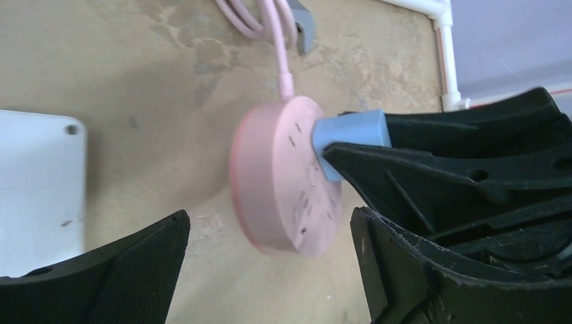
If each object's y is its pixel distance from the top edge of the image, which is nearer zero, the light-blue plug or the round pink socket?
The light-blue plug
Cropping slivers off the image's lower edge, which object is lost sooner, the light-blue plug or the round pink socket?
The round pink socket
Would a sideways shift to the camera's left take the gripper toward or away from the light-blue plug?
Away from
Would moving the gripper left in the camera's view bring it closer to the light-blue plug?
No
